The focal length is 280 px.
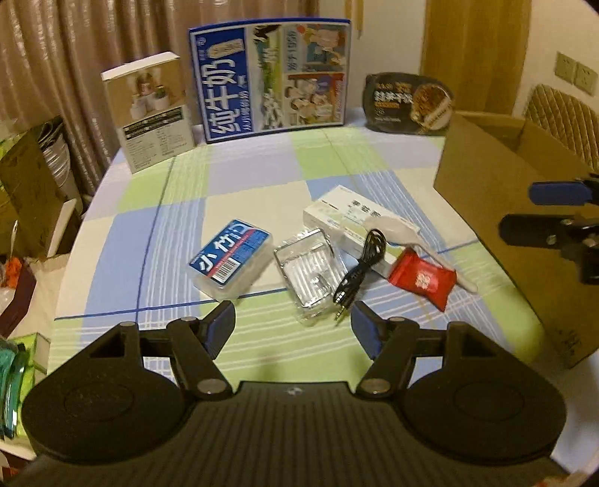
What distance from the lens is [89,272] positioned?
0.916 feet

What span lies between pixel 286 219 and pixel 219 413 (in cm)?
29.8

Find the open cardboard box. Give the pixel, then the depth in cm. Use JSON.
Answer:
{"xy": [498, 195], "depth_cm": 26.1}

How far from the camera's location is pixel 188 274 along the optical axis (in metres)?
0.261

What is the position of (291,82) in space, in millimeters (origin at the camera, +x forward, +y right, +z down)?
(442, -6, -277)

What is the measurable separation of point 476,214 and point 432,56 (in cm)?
51.4

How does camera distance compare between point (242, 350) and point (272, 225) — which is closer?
point (242, 350)

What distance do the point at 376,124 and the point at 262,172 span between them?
261 mm

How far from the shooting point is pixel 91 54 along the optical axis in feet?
2.714

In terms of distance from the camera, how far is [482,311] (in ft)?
0.788

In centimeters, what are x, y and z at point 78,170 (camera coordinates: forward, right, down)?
(113.4, -115.5, -36.5)

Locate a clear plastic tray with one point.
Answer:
(309, 277)

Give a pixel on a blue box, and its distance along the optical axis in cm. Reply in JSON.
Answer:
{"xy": [232, 259], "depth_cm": 25.9}

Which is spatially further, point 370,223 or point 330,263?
point 370,223

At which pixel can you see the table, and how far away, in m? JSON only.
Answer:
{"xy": [262, 180], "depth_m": 0.401}

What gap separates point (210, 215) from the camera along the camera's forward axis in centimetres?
34.9

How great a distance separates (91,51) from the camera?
0.815 meters

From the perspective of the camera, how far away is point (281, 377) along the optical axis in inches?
8.27

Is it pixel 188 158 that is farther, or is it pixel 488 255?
pixel 188 158

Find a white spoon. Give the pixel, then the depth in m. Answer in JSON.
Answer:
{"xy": [404, 240], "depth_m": 0.278}

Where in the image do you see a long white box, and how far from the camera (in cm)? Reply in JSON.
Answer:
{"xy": [356, 221], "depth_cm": 30.2}

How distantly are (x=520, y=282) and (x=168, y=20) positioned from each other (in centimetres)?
146.0

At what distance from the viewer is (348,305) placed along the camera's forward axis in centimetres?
24.1
